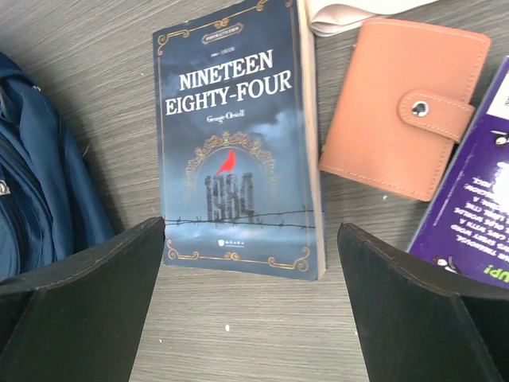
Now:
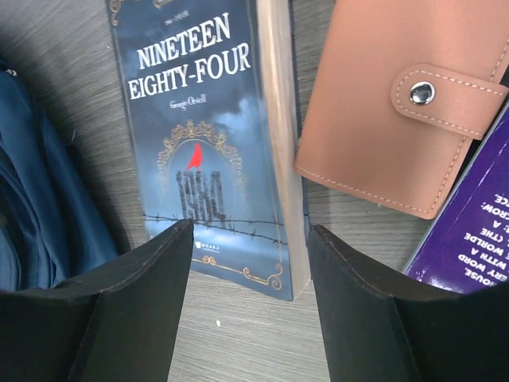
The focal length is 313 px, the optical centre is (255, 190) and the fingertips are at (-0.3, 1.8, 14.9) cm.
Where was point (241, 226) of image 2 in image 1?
[270, 218]
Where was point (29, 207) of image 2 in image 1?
[42, 209]
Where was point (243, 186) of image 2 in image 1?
[275, 183]
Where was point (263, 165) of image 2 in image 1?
[297, 163]
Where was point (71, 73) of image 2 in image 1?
[96, 95]
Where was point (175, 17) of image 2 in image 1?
[221, 51]
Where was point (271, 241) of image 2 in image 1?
[299, 228]
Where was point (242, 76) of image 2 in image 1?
[282, 95]
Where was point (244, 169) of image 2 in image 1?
[277, 168]
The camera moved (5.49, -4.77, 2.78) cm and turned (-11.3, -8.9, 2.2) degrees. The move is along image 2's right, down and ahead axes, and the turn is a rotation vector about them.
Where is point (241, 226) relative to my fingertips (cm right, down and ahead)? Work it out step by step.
Same point in image 1: (270, 218)
Lens distortion: small
Corrected for the turn = (270, 218) rotated by (11.3, 8.9, -2.2) degrees = (320, 154)
Disparity in x = 320 − 241 = 79 px
Pixels from centre = 320 − 255 = 65 px
Depth = (focal length × move right − pixels from centre × move ahead) ÷ disparity = (313 × 5.49 − 65 × 2.78) ÷ 79 = (1718.37 − 180.7) ÷ 79 = 1537.67 ÷ 79 = 19.5 cm
Right of the camera = (x − centre x) × depth ÷ focal length = (241 − 255) × 19.5 ÷ 313 = -0.9 cm
Down from the camera = (y − centre y) × depth ÷ focal length = (226 − 190) × 19.5 ÷ 313 = 2.2 cm
From the fingertips = (right, down, depth) − fingertips = (-0.9, 2.2, 19.5) − (-0.3, 1.8, 14.9) = (-0.6, 0.4, 4.6) cm
Between the fingers? no
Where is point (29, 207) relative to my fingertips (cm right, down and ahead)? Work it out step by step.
Same point in image 1: (42, 209)
Lens distortion: small
Corrected for the turn = (42, 209) rotated by (11.3, 8.9, -2.2) degrees = (106, 155)
Disparity in x = 106 − 29 = 77 px
Pixels from centre = 106 − 255 = -149 px
Depth = (focal length × move right − pixels from centre × move ahead) ÷ disparity = (313 × 5.49 − (-149) × 2.78) ÷ 77 = (1718.37 − (-414.22)) ÷ 77 = 2132.59 ÷ 77 = 27.7 cm
Right of the camera ≈ -20.3 cm
Down from the camera ≈ 1.5 cm
From the fingertips = (right, down, depth) − fingertips = (-20.3, 1.5, 27.7) − (-0.3, 1.8, 14.9) = (-20.0, -0.3, 12.8) cm
Between the fingers? no
